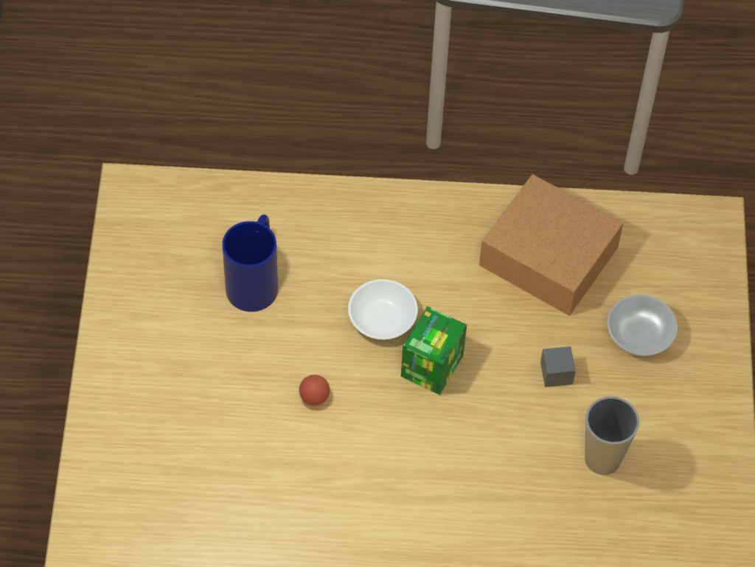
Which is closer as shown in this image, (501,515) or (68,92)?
(501,515)

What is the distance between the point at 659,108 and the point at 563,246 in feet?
4.497

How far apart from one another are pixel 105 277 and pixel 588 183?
1.412 metres

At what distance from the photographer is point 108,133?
4001 millimetres

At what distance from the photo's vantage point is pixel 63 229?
3885mm

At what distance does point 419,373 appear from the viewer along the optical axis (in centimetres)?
268.7

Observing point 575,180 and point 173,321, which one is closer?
point 173,321

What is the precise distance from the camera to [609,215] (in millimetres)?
2784

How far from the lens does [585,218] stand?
2.781 m

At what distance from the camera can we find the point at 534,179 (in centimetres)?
281.2

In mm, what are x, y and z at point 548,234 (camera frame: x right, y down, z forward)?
(226, -65, 2766)

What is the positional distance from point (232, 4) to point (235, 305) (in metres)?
1.528

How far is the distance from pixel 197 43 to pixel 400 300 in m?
1.490

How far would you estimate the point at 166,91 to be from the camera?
4056 millimetres

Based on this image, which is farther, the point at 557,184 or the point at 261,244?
the point at 557,184

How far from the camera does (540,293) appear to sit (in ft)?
9.099

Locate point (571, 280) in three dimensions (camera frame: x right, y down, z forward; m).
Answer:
(0.252, -0.004, 2.730)
